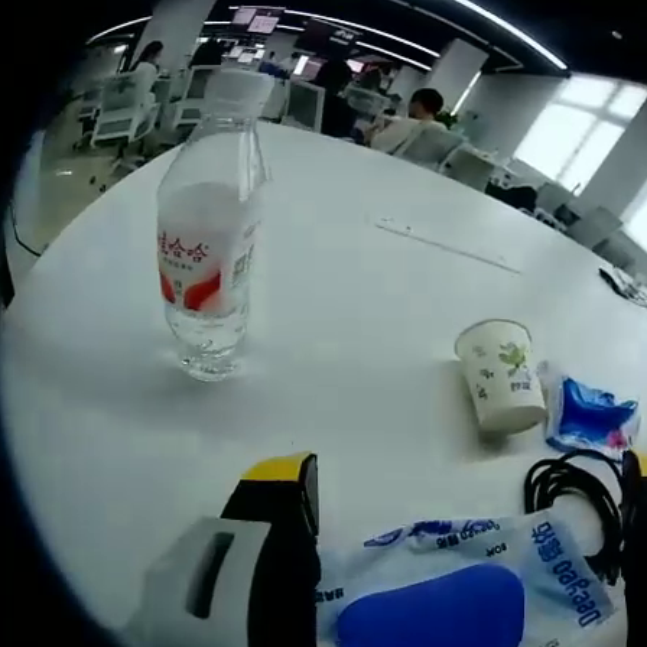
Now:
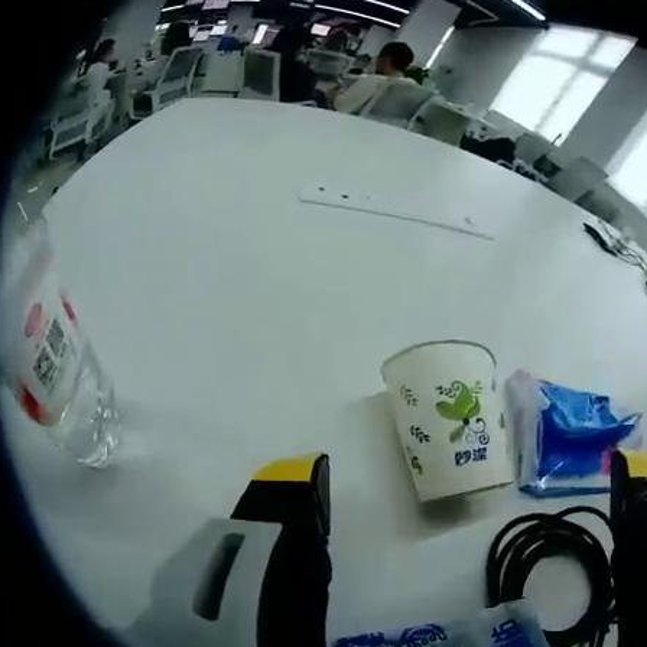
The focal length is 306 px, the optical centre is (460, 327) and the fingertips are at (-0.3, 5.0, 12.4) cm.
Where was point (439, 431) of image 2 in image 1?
[500, 370]
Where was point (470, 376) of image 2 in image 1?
[518, 342]
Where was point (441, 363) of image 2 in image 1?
[500, 333]
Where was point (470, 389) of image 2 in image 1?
[519, 349]
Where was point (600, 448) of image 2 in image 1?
[607, 427]
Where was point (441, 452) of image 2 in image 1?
[501, 383]
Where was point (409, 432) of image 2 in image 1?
[479, 374]
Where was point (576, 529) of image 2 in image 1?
[590, 477]
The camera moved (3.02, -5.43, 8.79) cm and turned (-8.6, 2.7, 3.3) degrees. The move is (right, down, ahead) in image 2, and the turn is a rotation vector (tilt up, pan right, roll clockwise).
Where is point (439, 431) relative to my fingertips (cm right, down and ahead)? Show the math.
Match in image 1: (500, 370)
Lens distortion: small
With the camera's turn undone = (500, 370) rotated by (8.6, -2.7, -3.3) degrees = (486, 322)
Shift in y = 322 − 431 = -109 px
Pixels from centre = 322 − 327 = -5 px
Depth = (focal length × move down − pixels from centre × move ahead) ÷ shift = (306 × (-5.43) − (-5) × 8.79) ÷ (-109) = (-1661.58 − (-43.95)) ÷ (-109) = -1617.63 ÷ (-109) = 14.8 cm
Right of the camera ≈ -1.1 cm
Down from the camera ≈ 5.3 cm
Offset = (right, down, depth) − fingertips = (-1.1, 5.3, 14.8) − (-0.3, 5.0, 12.4) = (-0.8, 0.3, 2.4) cm
Is that point where the fingertips would close? no
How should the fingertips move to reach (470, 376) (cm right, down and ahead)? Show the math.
Match in image 1: (518, 342)
Lens distortion: small
With the camera's turn undone = (518, 342) rotated by (8.6, -2.7, -3.3) degrees = (503, 293)
Shift in y = 293 − 376 = -83 px
Pixels from centre = 293 − 327 = -34 px
Depth = (focal length × move down − pixels from centre × move ahead) ÷ shift = (306 × (-5.43) − (-34) × 8.79) ÷ (-83) = (-1661.58 − (-298.86)) ÷ (-83) = -1362.72 ÷ (-83) = 16.4 cm
Right of the camera = (x − centre x) × depth ÷ focal length = (470 − 460) × 16.4 ÷ 306 = 0.5 cm
Down from the camera = (y − centre y) × depth ÷ focal length = (376 − 327) × 16.4 ÷ 306 = 2.6 cm
Offset = (right, down, depth) − fingertips = (0.5, 2.6, 16.4) − (-0.3, 5.0, 12.4) = (0.8, -2.4, 4.0) cm
Is that point where the fingertips would close? no
